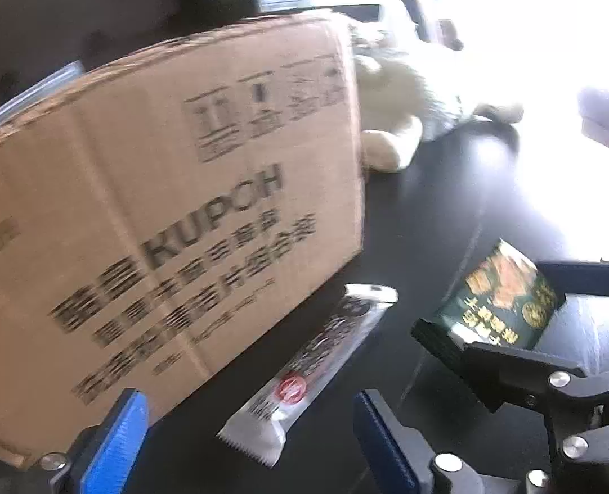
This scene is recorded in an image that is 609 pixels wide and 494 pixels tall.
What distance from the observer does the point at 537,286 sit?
5.91 inches

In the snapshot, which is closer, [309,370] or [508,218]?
[309,370]

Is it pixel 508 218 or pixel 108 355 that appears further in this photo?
pixel 508 218

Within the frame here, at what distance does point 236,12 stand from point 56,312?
158.0 centimetres

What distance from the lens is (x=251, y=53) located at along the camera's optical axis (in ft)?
0.362

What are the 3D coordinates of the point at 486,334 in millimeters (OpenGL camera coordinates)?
(81, -34, -133)

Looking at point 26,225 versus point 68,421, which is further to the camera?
point 68,421

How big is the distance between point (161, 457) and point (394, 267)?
0.577 ft

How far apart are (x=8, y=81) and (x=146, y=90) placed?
1.523 metres

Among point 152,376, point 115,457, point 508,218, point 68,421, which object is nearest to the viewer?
point 115,457

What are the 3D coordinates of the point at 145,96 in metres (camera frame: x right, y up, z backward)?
(-0.045, 0.047, -0.089)

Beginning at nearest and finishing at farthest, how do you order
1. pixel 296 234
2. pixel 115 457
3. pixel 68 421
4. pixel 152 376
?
1. pixel 115 457
2. pixel 68 421
3. pixel 152 376
4. pixel 296 234

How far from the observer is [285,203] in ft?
0.506

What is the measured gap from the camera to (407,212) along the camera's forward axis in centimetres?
26.5

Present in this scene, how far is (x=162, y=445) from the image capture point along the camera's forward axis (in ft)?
0.454

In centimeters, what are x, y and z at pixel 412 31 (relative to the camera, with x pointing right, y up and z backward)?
(14.9, 28.2, -37.0)

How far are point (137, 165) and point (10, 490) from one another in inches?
3.98

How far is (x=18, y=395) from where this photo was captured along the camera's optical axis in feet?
0.270

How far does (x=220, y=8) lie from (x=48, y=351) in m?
1.663

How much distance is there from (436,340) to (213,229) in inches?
4.13

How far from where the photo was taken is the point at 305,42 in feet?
0.417

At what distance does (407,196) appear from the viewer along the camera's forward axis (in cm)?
28.1

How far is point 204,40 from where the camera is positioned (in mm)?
97
